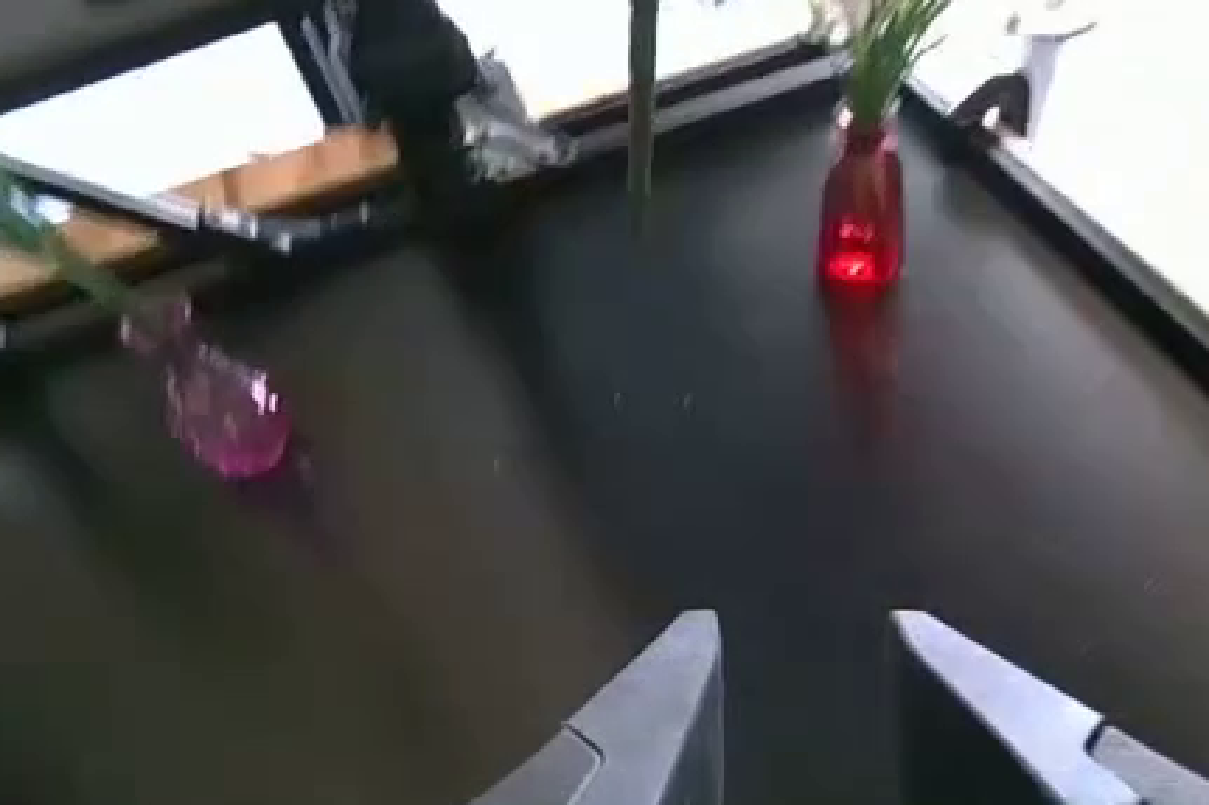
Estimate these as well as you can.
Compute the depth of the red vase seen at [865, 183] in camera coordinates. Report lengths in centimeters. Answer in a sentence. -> The red vase seen at [865, 183] appears at a camera distance of 56.6 centimeters.
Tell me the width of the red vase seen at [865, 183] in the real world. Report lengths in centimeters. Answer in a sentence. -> In reality, the red vase seen at [865, 183] is 5.0 centimeters wide.
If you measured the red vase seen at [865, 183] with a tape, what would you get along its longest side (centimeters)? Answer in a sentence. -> Tip to tip, the red vase seen at [865, 183] measures about 10.8 centimeters.
